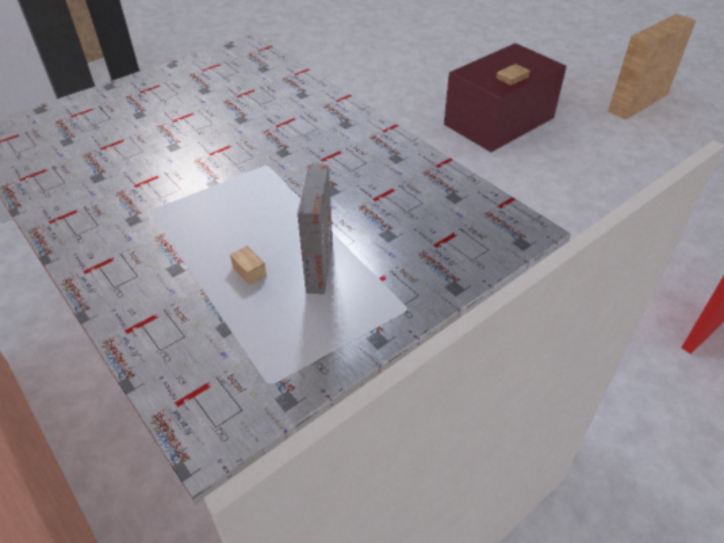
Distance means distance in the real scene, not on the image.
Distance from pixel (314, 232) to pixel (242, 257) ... 20.3 cm
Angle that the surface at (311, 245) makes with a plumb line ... 0°
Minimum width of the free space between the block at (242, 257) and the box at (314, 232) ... 8.2 cm
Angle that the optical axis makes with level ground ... 46°
